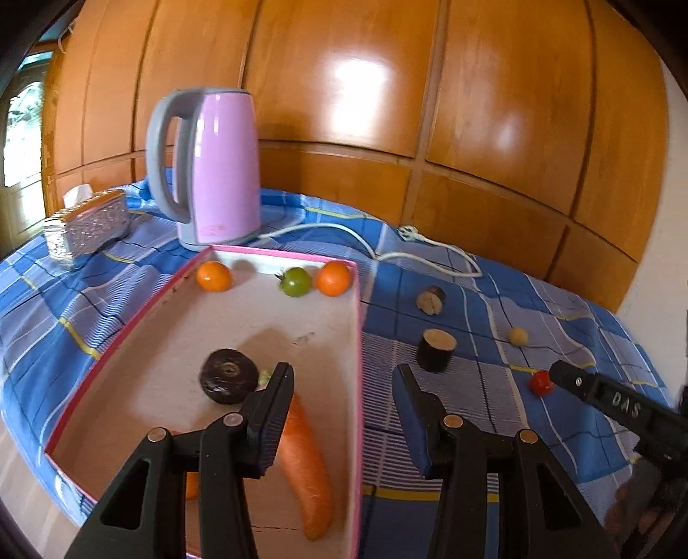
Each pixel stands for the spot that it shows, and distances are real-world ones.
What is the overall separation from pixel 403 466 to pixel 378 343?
0.12 metres

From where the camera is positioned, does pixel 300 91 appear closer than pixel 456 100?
No

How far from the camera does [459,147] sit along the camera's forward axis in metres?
0.41

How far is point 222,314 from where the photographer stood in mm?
238

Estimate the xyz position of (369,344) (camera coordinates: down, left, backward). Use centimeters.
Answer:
(4.2, -2.6, -24.4)

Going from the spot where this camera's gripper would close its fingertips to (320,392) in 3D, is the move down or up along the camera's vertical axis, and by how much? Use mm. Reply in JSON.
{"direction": "down", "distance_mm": 33}

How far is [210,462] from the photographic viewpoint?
5.5cm

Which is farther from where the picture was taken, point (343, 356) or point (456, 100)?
point (456, 100)

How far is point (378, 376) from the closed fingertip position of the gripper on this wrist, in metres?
0.09

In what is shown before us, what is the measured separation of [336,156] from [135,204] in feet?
1.88

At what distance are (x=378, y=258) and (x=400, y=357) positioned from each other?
6.89 inches

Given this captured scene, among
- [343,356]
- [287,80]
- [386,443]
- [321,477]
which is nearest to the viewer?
[321,477]

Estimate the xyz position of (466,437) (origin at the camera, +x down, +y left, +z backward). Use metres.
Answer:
(0.043, -0.038, -0.066)

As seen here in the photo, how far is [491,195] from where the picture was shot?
44.2cm

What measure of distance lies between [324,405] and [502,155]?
534 mm

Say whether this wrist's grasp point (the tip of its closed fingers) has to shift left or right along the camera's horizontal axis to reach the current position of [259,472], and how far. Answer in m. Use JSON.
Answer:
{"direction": "left", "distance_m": 0.024}

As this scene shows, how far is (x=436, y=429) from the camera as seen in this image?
0.07 meters

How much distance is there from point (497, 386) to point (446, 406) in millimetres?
72

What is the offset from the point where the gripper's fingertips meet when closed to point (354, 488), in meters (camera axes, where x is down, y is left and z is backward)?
(0.057, -0.007, 0.027)

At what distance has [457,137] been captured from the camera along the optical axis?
399 mm

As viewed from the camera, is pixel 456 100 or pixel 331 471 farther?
pixel 456 100

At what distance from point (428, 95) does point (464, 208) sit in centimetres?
23.9

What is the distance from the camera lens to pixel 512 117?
344 millimetres

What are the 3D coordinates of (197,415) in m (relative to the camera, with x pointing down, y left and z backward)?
(0.079, 0.097, -0.147)

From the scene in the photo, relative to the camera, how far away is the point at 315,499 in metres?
0.10

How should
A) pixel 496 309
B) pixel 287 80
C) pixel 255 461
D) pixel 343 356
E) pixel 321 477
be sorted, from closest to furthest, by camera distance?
1. pixel 255 461
2. pixel 321 477
3. pixel 343 356
4. pixel 496 309
5. pixel 287 80

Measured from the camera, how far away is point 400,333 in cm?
26.6
